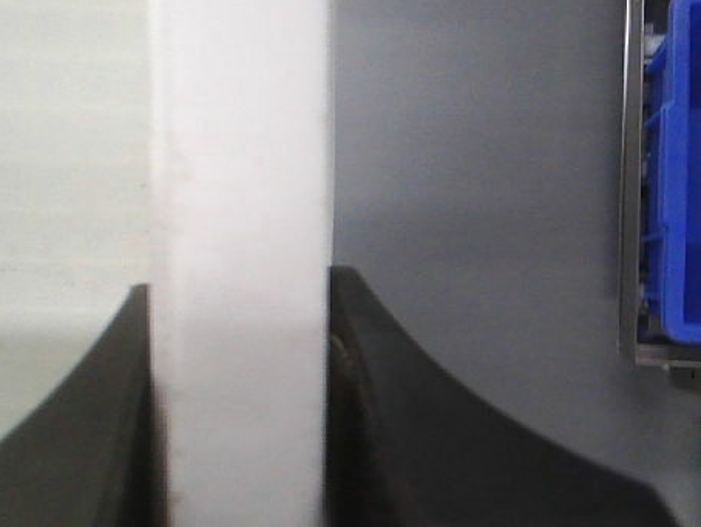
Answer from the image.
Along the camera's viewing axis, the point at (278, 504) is 0.089 metres out.
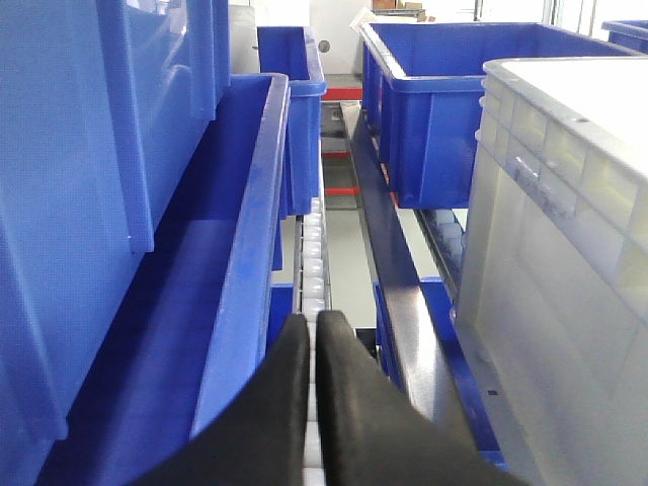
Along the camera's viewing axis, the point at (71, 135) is 0.178 metres out.
